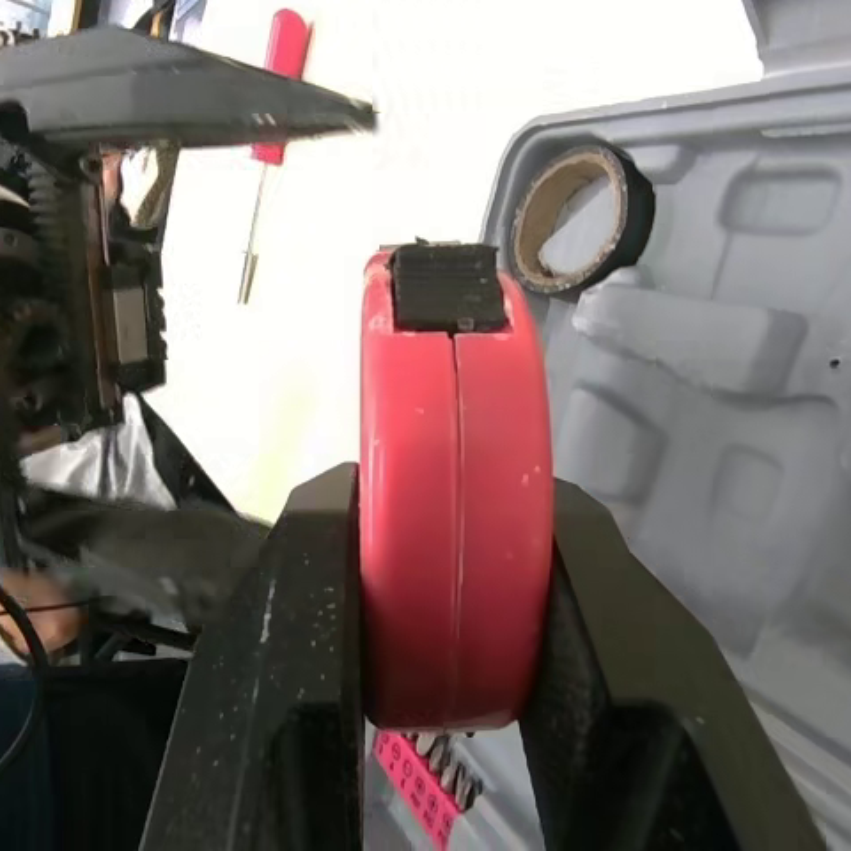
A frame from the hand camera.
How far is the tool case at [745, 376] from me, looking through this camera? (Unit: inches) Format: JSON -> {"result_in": 5.6}
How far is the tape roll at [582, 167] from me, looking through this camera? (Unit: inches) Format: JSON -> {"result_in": 7.4}
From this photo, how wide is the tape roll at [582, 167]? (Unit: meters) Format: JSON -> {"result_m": 0.042}
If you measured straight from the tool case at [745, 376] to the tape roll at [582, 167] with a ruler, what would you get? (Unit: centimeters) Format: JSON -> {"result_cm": 7.9}
